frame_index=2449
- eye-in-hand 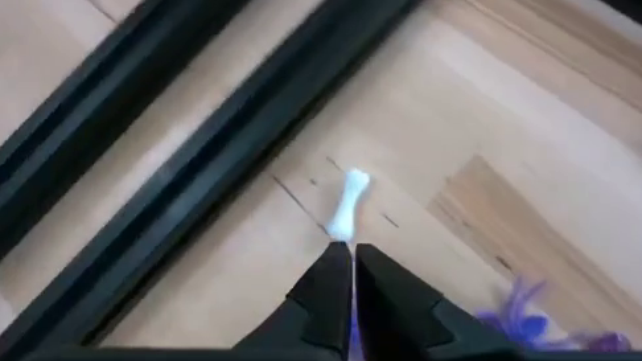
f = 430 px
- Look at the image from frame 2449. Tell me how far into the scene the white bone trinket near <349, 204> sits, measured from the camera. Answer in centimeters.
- Roughly 14.3 cm.
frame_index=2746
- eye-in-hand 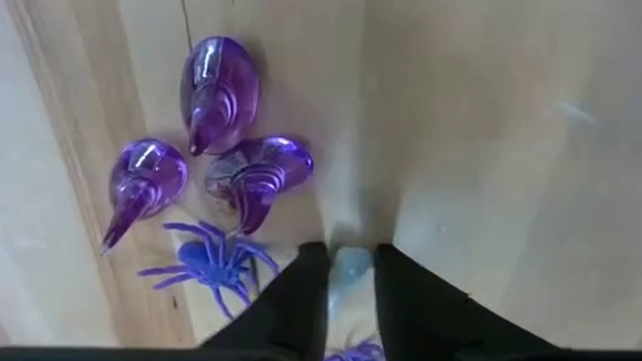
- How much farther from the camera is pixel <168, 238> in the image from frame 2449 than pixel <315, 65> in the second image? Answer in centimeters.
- 6.0 cm.
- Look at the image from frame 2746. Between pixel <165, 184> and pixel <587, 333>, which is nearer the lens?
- Pixel <165, 184>.
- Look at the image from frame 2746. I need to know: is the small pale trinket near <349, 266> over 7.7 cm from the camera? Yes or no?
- Yes.
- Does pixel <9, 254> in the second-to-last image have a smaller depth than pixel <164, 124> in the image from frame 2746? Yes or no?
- No.
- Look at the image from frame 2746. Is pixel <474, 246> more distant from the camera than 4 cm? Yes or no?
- Yes.
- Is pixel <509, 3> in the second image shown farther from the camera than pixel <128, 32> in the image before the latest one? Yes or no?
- No.
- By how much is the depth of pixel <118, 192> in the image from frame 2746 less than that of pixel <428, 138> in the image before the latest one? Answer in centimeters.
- 5.8 cm.
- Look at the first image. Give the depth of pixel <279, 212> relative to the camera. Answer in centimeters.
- Roughly 14.6 cm.
